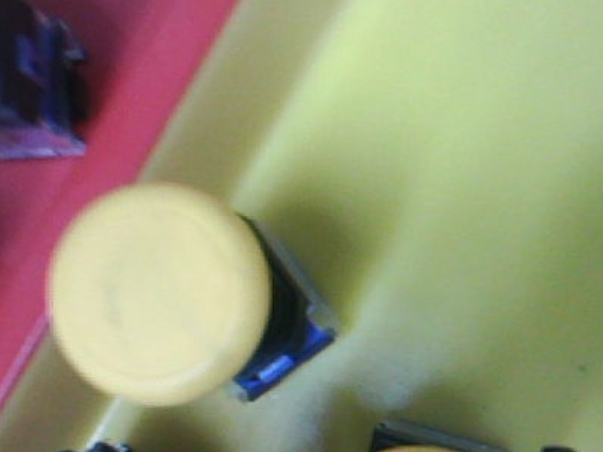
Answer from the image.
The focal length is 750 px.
**The yellow button located at x=160, y=276 — how wide is it in reality?**
38 millimetres

**Hey, which is nearer the camera, the yellow button located at x=160, y=276 or the yellow tray located at x=564, y=187?**
the yellow button

**Give the 3D distance separating the red plastic tray located at x=171, y=17 and the yellow button located at x=160, y=276.**
80 millimetres

**How far does the camera sit from the red plastic tray located at x=171, y=17?**
176 millimetres

